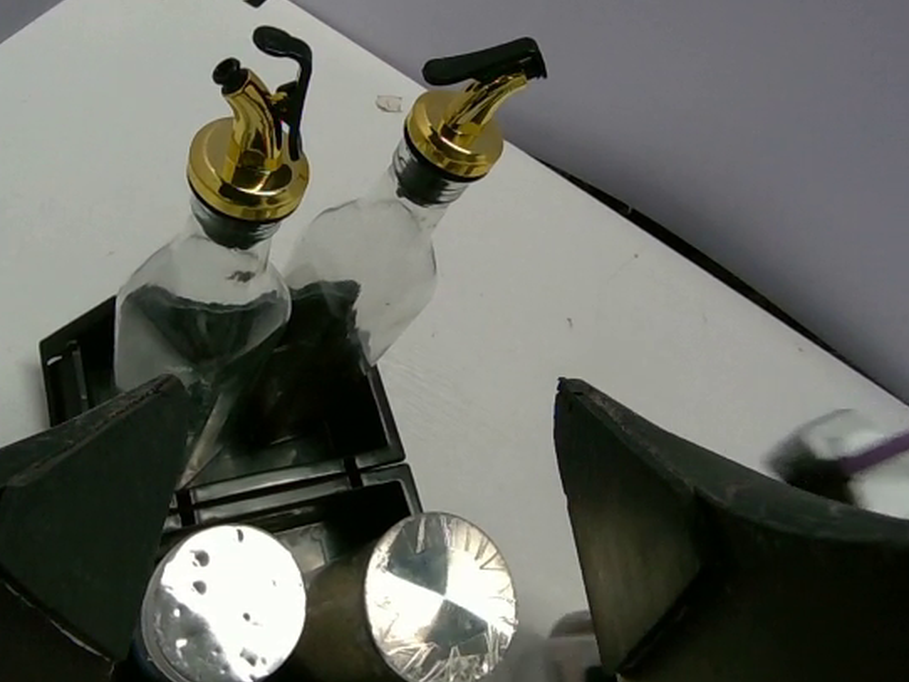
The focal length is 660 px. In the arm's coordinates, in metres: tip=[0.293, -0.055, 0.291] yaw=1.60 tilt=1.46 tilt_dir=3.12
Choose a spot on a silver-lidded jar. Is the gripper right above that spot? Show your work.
Silver-lidded jar: pixel (223, 600)
Where the gripper would land: (231, 532)
Offset right in the picture: about 0.000 m
Offset up in the picture: about -0.024 m
Picture right, in the arm's axes = (cos(yaw), sin(yaw)) = (cos(1.60), sin(1.60)) = (-0.029, 1.000)
Picture up, in the arm's axes = (-sin(yaw), cos(yaw)) = (-1.000, -0.029)
Move = offset right * picture right + offset up * picture up = 0.000 * (-0.029, 1.000) + (-0.024) * (-1.000, -0.029) = (0.024, 0.001) m
Goal = tip + move = (0.293, -0.055) + (0.024, 0.001) = (0.317, -0.054) m
Distance to move = sqrt(0.024^2 + 0.001^2) = 0.024 m
Lined up (within 0.02 m)? 0.024 >= 0.02, so no
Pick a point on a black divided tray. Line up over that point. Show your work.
Black divided tray: pixel (327, 486)
Where the gripper would land: (231, 532)
Offset right in the picture: about 0.059 m
Offset up in the picture: about 0.045 m
Picture right, in the arm's axes = (cos(yaw), sin(yaw)) = (cos(1.60), sin(1.60)) = (-0.029, 1.000)
Picture up, in the arm's axes = (-sin(yaw), cos(yaw)) = (-1.000, -0.029)
Move = offset right * picture right + offset up * picture up = 0.059 * (-0.029, 1.000) + 0.045 * (-1.000, -0.029) = (-0.047, 0.058) m
Goal = tip + move = (0.293, -0.055) + (-0.047, 0.058) = (0.246, 0.003) m
Distance to move = sqrt((-0.047)^2 + 0.058^2) = 0.075 m
Lined up before moving (within 0.02 m)? 0.075 >= 0.02, so no
